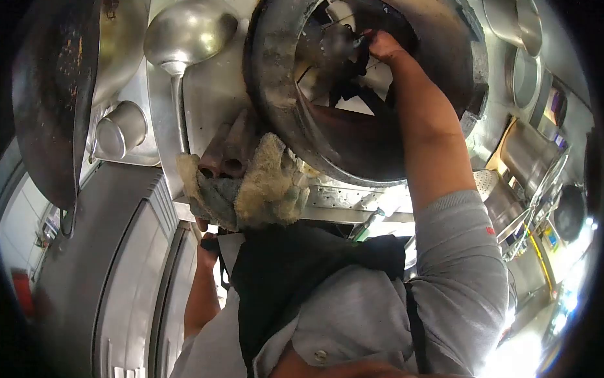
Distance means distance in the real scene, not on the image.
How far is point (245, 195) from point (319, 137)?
13.8 centimetres

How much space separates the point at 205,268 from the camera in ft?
1.53

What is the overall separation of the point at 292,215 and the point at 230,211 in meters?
0.10

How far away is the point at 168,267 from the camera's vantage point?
1.13 m

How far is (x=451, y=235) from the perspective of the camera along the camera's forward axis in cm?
15.6

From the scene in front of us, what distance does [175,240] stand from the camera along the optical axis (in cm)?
128.6

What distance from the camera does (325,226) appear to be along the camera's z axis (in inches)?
20.33

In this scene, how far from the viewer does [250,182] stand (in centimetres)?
25.0

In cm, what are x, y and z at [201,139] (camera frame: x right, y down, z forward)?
(-19.7, -9.6, 34.8)

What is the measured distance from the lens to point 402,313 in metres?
0.14

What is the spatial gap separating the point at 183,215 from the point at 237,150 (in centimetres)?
34.1

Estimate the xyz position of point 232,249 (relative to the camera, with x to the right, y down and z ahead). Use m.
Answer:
(-0.180, 0.161, 0.485)

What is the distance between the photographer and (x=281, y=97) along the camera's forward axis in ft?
0.75

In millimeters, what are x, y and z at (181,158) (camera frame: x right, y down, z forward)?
(-164, -40, 234)

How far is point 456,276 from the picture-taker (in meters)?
0.13
